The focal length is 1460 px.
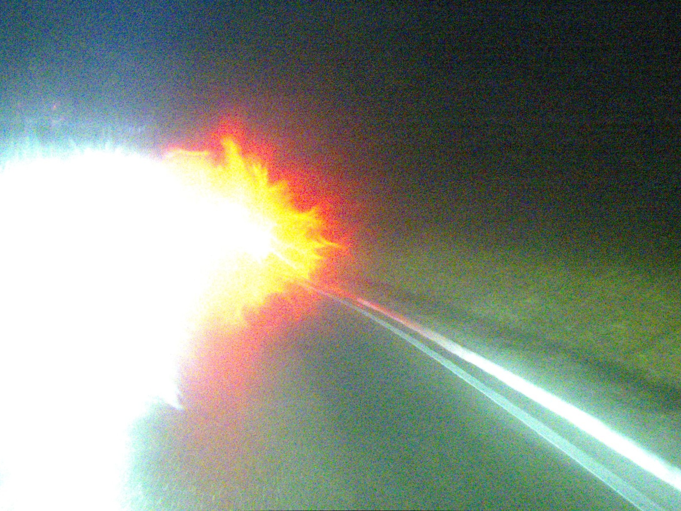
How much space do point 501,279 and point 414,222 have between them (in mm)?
17231

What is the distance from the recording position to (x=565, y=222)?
1018 inches

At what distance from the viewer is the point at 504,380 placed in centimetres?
1393

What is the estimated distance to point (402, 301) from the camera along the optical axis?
23.8 metres

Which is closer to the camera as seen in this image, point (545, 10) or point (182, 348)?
point (182, 348)

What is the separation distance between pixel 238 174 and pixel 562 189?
11.1m

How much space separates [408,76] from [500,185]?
908 cm

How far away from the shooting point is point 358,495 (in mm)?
8448

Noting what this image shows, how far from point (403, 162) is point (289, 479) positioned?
41553 mm

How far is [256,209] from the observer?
129 feet

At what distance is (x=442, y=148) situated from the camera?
149 feet

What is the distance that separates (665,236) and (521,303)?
106 inches

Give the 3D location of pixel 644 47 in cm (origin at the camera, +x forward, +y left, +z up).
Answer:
(2577, -539, 366)

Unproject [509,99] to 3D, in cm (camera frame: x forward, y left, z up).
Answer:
(3656, -423, 389)

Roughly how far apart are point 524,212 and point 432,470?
21415mm

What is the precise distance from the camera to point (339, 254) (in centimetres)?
4403

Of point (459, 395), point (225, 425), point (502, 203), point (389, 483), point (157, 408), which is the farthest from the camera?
point (502, 203)

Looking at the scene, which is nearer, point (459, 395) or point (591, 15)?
point (459, 395)

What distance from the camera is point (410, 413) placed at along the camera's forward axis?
11.7 meters

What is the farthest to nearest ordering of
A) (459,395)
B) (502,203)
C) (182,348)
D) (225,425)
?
(502,203) → (182,348) → (459,395) → (225,425)

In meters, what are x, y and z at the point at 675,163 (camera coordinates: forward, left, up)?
(24.28, -5.59, 1.52)

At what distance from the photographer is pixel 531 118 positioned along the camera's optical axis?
33855mm

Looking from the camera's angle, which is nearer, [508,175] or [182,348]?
[182,348]
